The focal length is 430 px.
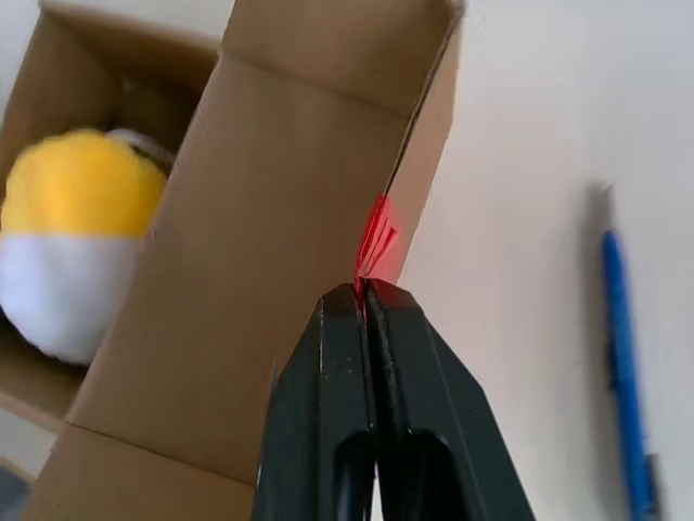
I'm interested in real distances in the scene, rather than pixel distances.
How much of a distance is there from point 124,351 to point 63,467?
0.037 metres

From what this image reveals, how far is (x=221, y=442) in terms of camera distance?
0.125 m

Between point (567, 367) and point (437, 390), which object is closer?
point (437, 390)

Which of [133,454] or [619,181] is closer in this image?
[133,454]

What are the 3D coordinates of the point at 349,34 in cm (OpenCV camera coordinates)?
(0.2, -7.9, 14.8)

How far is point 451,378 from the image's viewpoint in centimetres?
6.3

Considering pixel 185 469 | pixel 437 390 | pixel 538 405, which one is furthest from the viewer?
pixel 538 405

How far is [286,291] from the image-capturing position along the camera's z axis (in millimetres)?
130

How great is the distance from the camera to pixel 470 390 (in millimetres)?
62

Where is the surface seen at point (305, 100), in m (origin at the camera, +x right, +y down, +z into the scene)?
(-0.013, -0.057, 0.153)

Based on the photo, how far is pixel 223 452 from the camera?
0.125 metres

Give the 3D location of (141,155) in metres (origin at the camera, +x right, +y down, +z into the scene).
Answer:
(-0.083, -0.043, 0.176)

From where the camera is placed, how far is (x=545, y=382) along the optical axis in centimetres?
16.8

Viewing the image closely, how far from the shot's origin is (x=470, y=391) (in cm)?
6.2

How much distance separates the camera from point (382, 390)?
63 millimetres

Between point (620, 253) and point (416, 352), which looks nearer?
point (416, 352)

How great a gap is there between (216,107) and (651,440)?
20.2 cm

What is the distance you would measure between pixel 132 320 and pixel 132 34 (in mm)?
118

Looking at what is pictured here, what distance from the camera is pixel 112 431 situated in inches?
5.01

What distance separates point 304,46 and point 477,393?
13.5cm

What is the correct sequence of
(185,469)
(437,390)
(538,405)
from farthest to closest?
(538,405) > (185,469) > (437,390)

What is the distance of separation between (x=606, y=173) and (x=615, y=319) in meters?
0.062

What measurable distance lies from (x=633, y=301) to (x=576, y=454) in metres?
0.064
